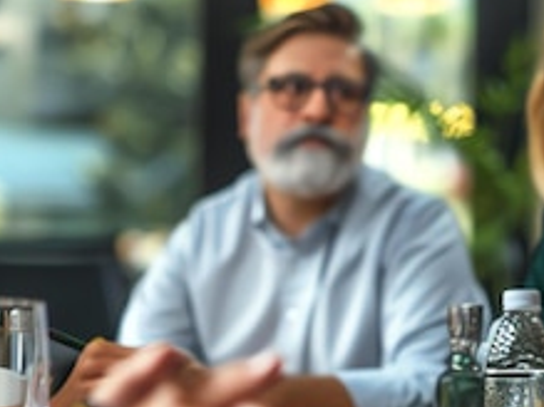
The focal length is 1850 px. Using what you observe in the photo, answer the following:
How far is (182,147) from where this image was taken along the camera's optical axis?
8.42m

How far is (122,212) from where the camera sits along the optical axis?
27.2 ft

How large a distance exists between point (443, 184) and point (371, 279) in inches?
120

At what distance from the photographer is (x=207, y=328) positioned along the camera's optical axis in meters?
4.12

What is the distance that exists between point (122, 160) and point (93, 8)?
74cm

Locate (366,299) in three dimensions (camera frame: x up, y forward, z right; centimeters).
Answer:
(-21, 398, 20)

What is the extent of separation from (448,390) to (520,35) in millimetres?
4443

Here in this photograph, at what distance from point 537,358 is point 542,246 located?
3.57 feet

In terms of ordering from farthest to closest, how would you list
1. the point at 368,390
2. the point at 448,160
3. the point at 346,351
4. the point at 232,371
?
the point at 448,160
the point at 346,351
the point at 368,390
the point at 232,371

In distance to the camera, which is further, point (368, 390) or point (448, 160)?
point (448, 160)

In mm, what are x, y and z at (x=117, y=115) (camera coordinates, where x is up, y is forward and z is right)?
(404, 8609, -704)

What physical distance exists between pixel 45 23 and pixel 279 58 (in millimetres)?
4462

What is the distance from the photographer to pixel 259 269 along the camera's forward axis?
419cm

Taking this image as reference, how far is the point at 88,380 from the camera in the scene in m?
2.57

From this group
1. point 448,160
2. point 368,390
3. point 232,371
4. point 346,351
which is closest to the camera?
point 232,371

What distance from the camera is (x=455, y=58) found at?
7128 mm

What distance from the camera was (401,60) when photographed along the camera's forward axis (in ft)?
24.2

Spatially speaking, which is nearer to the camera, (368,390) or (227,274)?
(368,390)

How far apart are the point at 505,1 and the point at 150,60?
2.11 m

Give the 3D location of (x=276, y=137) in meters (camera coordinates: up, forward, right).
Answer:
(0.15, 4.33, 0.01)

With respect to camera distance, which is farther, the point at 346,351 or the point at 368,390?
the point at 346,351

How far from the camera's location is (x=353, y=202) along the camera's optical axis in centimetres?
418

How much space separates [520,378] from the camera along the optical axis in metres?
2.38
